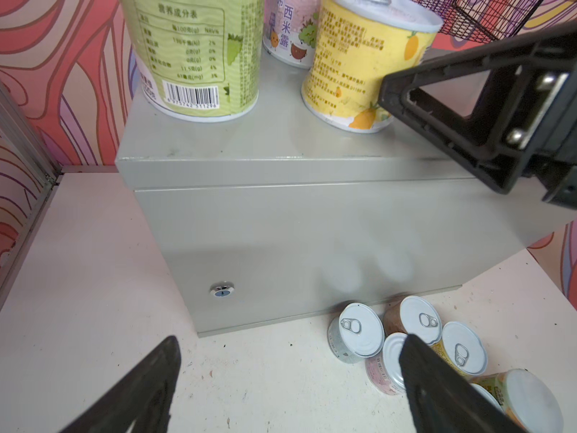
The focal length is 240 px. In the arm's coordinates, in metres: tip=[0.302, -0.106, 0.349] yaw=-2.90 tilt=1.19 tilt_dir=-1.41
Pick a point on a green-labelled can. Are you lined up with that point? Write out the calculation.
Green-labelled can: pixel (195, 41)
Going straight down, the gripper lands at: (242, 414)
Offset right in the picture ≈ -0.056 m
Offset up in the picture ≈ 0.111 m
Picture right, in the arm's axes = (cos(yaw), sin(yaw)) = (cos(-2.90), sin(-2.90)) = (-0.971, -0.239)
Picture up, in the arm's axes = (-sin(yaw), cos(yaw)) = (0.239, -0.971)
Move = offset right × picture right + offset up × picture up = -0.056 × (-0.971, -0.239) + 0.111 × (0.239, -0.971) = (0.081, -0.094) m
New position = tip + move = (0.302, -0.106) + (0.081, -0.094) = (0.383, -0.200) m
Distance to move = √(0.081² + (-0.094)²) = 0.124 m
Lined up (within 0.02 m)? 0.124 ≥ 0.02, so no
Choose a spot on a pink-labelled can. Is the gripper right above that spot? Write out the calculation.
Pink-labelled can: pixel (383, 367)
Going straight down, the gripper lands at: (242, 414)
Offset right in the picture ≈ 0.199 m
Offset up in the picture ≈ 0.048 m
Picture right, in the arm's axes = (cos(yaw), sin(yaw)) = (cos(-2.90), sin(-2.90)) = (-0.971, -0.239)
Picture up, in the arm's axes = (-sin(yaw), cos(yaw)) = (0.239, -0.971)
Move = offset right × picture right + offset up × picture up = 0.199 × (-0.971, -0.239) + 0.048 × (0.239, -0.971) = (-0.182, -0.094) m
New position = tip + move = (0.302, -0.106) + (-0.182, -0.094) = (0.120, -0.200) m
Distance to move = √((-0.182)² + (-0.094)²) = 0.205 m
Lined up (within 0.02 m)? 0.205 ≥ 0.02, so no
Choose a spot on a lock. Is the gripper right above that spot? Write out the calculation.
Lock: pixel (221, 289)
Going straight down, the gripper lands at: (242, 414)
Offset right in the picture ≈ -0.042 m
Offset up in the picture ≈ 0.091 m
Picture right, in the arm's axes = (cos(yaw), sin(yaw)) = (cos(-2.90), sin(-2.90)) = (-0.971, -0.239)
Picture up, in the arm's axes = (-sin(yaw), cos(yaw)) = (0.239, -0.971)
Move = offset right × picture right + offset up × picture up = -0.042 × (-0.971, -0.239) + 0.091 × (0.239, -0.971) = (0.063, -0.078) m
New position = tip + move = (0.302, -0.106) + (0.063, -0.078) = (0.365, -0.184) m
Distance to move = √(0.063² + (-0.078)²) = 0.100 m
Lined up (within 0.02 m)? 0.100 ≥ 0.02, so no
